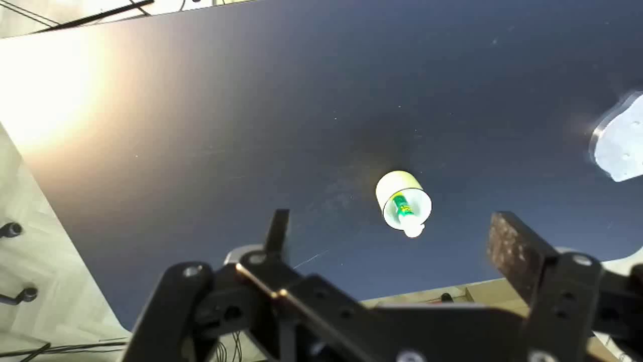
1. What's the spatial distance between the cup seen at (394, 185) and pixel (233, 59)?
Approximately 36.5 centimetres.
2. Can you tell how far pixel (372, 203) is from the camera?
Roughly 78.4 centimetres.
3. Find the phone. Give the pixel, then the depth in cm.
I don't see any phone in this image.
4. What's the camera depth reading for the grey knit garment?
I can't find the grey knit garment in this picture.
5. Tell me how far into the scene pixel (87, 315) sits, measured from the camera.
Looks like 203.1 centimetres.
